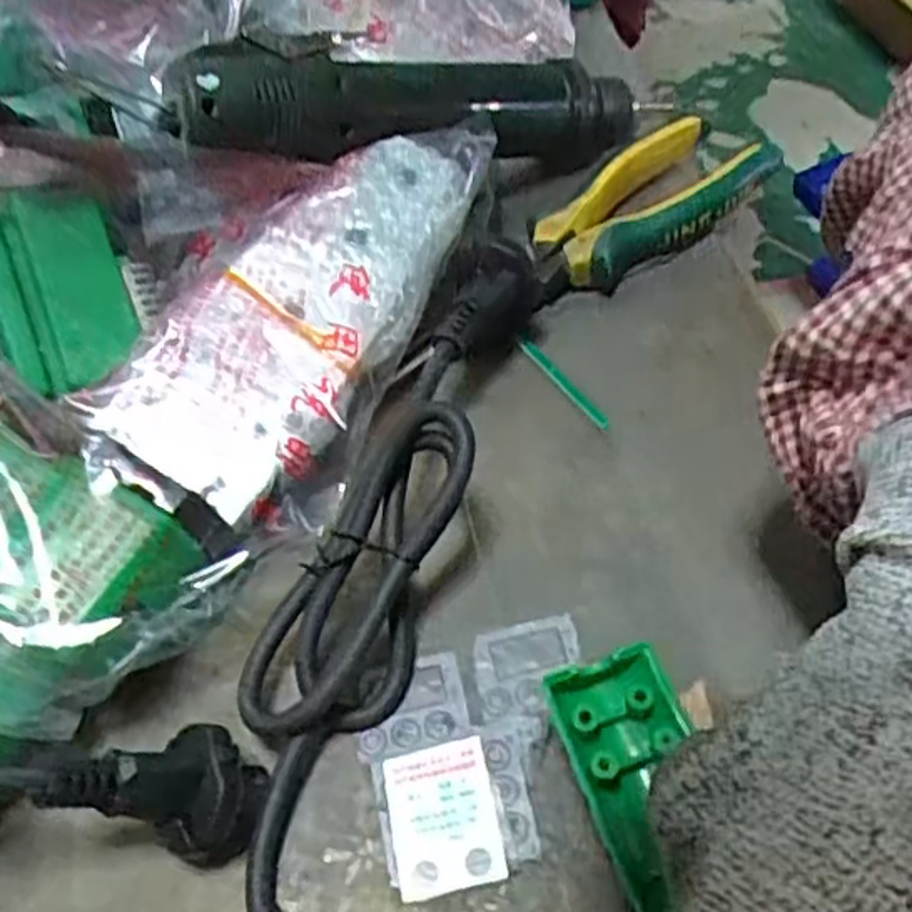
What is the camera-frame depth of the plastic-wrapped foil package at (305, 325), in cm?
33.2
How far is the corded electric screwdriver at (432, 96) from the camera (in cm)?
38.9
